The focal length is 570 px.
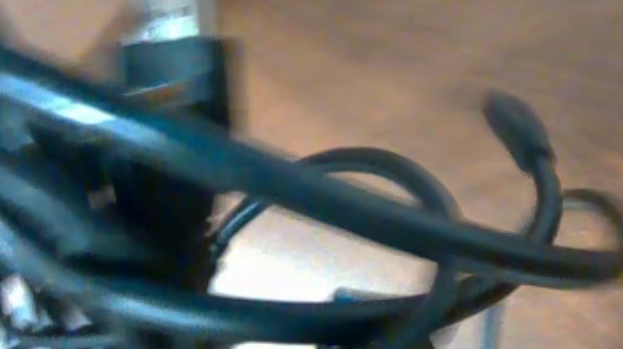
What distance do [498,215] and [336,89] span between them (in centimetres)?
18.0

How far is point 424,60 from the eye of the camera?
371mm

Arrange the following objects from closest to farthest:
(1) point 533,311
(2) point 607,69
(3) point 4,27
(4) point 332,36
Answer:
(1) point 533,311 < (2) point 607,69 < (4) point 332,36 < (3) point 4,27

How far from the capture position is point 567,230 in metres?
0.255

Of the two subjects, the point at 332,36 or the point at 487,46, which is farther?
the point at 332,36

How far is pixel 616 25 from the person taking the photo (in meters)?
0.281

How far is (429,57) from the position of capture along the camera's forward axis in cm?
37.0

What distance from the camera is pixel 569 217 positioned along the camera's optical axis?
0.842 feet

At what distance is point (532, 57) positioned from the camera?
0.311 metres

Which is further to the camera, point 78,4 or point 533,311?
point 78,4

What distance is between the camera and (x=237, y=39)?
1.858 feet

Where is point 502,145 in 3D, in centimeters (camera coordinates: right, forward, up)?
(10.3, 29.9, 1.6)

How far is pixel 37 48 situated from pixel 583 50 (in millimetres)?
752

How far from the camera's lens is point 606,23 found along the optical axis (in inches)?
11.23

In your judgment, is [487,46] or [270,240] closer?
[487,46]

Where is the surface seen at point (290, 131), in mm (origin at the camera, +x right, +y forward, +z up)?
(-14, 438, 33)

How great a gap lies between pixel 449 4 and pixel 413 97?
0.246 ft

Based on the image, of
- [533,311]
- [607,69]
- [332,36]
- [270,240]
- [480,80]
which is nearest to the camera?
[533,311]

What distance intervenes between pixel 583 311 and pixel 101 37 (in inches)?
31.06

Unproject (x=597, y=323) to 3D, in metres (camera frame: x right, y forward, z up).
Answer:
(0.119, 0.229, -0.063)

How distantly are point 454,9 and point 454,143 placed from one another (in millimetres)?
107

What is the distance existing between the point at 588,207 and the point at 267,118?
277 mm

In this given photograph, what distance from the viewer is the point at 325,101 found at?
42.4 centimetres
